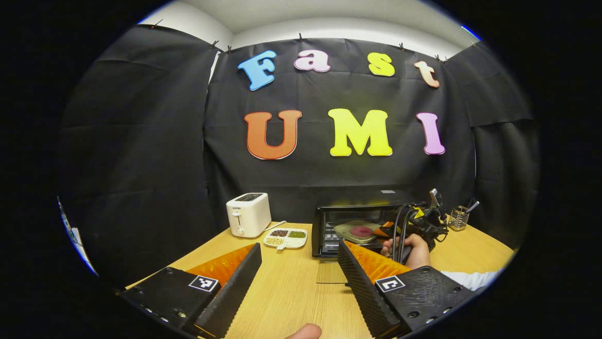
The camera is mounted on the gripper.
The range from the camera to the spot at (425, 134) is 668 millimetres.
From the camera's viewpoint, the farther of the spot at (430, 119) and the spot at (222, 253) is the spot at (430, 119).
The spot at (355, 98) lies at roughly 751 millimetres from the camera.
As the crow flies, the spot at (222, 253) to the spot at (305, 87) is 910 millimetres.
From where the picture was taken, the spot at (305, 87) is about 774 millimetres away.
